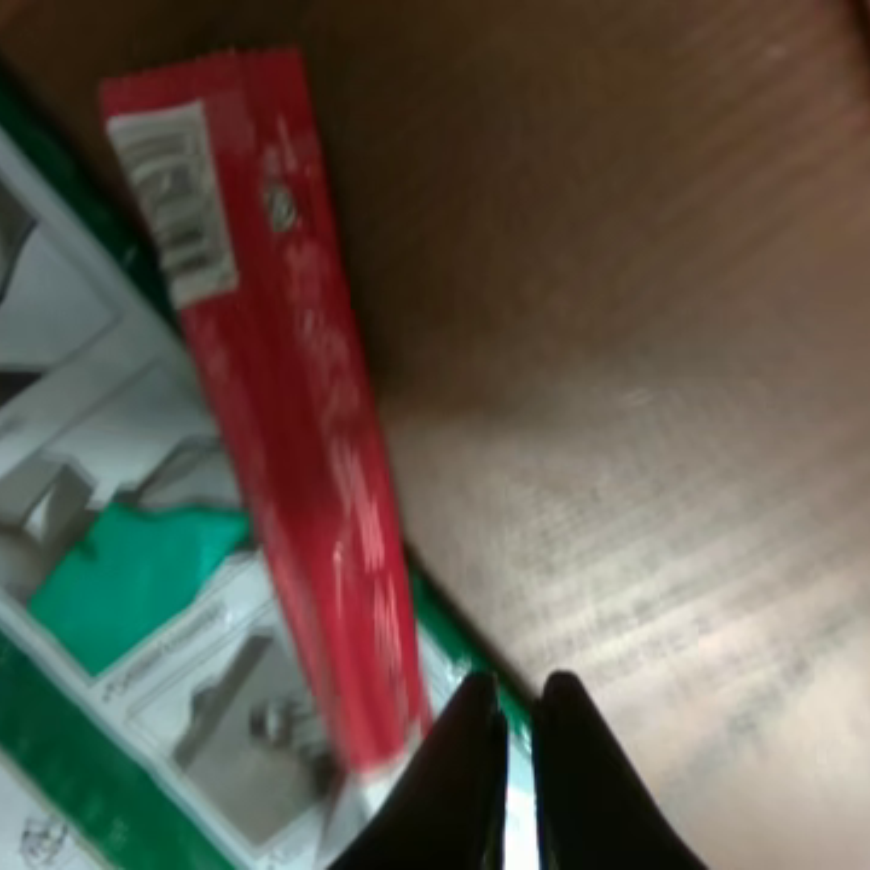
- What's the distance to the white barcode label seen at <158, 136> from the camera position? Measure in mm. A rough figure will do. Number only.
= 124
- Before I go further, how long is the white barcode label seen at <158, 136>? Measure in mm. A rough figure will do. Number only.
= 30
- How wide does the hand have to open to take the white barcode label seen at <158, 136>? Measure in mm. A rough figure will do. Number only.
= 13
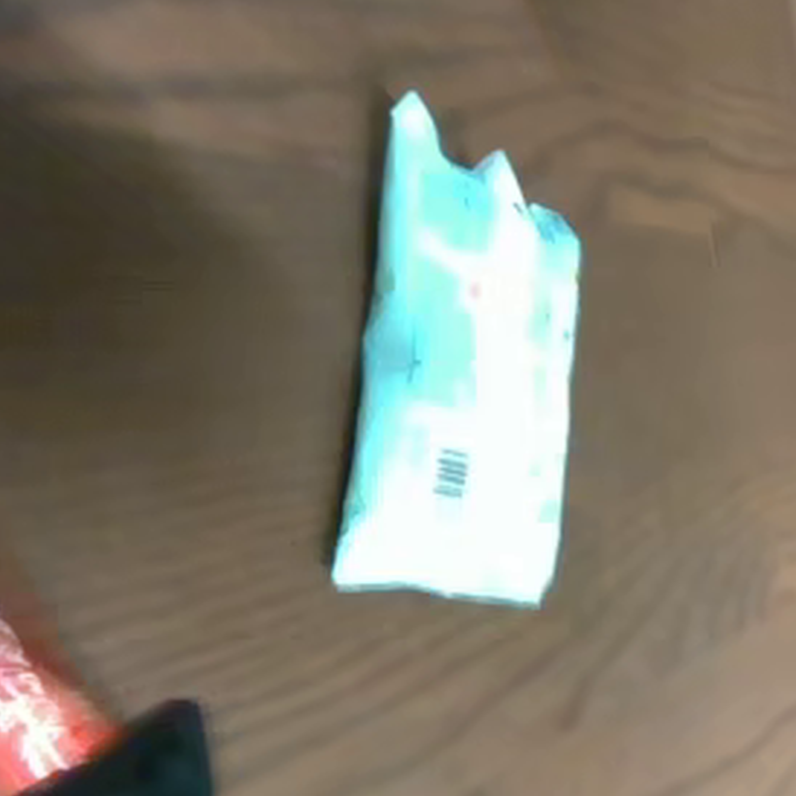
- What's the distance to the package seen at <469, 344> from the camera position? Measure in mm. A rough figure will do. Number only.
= 264
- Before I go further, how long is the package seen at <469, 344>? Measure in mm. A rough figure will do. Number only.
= 132
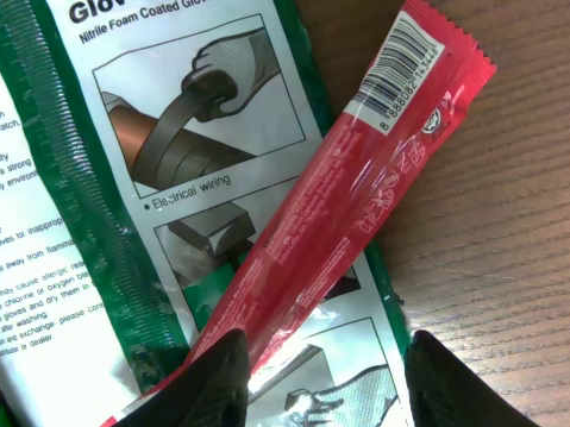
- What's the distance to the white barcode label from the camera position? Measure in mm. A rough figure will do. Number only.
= 100
